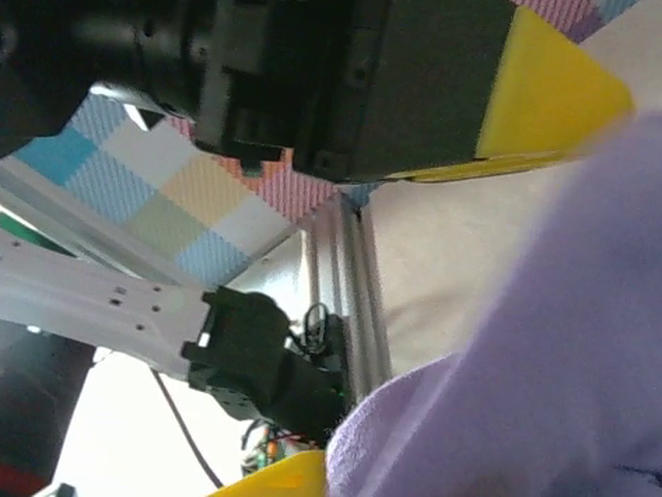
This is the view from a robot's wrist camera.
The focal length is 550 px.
whether the point at (238, 307) is farther from the viewer than the point at (462, 228)
Write 1 for yes and 0 for no. 0
whether the point at (501, 308) is farther from the viewer than the point at (332, 79)
Write 1 for yes and 0 for no. 0
whether the point at (364, 226) is farther from the viewer than the point at (389, 284)
Write 1 for yes and 0 for no. 1
